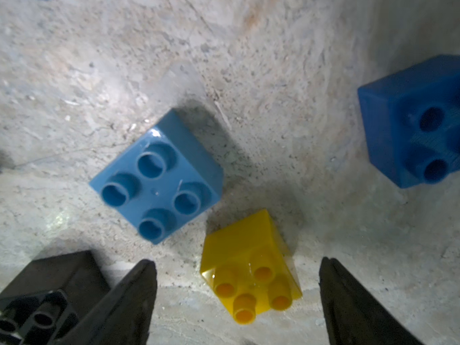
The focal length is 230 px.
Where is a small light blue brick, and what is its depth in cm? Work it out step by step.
Location: (162, 182)
Endpoints: (130, 146), (193, 218)
Apparent span = √((193 - 130)² + (218 - 146)²) = 96 px
Real span ≈ 3.0 cm
Distance = focal length × real span / apparent span = 230 × 3.0 / 96 = 7.2 cm
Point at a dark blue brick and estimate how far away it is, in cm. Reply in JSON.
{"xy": [430, 108], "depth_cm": 6.9}
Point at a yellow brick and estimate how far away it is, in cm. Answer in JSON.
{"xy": [246, 260], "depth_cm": 8.7}
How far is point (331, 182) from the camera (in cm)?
9.9
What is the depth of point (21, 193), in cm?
9.5
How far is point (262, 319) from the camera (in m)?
0.133
